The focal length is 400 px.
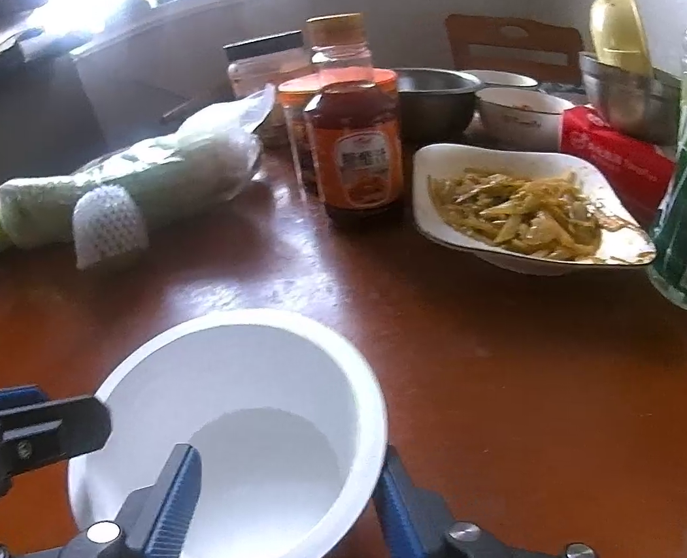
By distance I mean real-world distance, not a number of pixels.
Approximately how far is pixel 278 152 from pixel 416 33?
0.96 meters

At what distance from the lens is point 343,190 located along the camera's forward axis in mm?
271

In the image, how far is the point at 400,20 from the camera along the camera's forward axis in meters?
1.07

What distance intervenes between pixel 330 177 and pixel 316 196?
0.08 metres

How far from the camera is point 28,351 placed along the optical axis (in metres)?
0.23

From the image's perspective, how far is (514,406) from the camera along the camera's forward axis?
6.66 inches

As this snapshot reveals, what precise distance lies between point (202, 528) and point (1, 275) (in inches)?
16.46

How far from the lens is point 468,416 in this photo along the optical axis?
6.64 inches

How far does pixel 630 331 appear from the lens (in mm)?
195

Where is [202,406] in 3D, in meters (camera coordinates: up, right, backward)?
(-0.055, -0.061, -0.162)

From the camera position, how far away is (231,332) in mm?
154

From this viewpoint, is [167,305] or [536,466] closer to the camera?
[536,466]

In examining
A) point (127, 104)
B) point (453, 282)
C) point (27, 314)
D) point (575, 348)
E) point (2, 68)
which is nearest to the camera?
point (575, 348)

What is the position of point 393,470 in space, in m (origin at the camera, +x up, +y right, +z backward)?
(-0.050, 0.014, -0.099)

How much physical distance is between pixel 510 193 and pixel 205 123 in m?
0.24

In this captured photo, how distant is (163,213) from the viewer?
0.32 m

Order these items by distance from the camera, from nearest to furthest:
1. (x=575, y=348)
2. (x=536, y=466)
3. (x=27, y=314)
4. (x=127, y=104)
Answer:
(x=536, y=466)
(x=575, y=348)
(x=27, y=314)
(x=127, y=104)

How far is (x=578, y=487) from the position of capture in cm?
13.3

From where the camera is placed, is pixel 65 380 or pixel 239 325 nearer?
pixel 239 325

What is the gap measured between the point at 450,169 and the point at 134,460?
0.968 ft

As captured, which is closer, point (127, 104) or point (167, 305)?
point (167, 305)

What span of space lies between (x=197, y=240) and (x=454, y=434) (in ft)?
0.81

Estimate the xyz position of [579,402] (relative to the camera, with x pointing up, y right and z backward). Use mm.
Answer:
(-53, 117, -166)
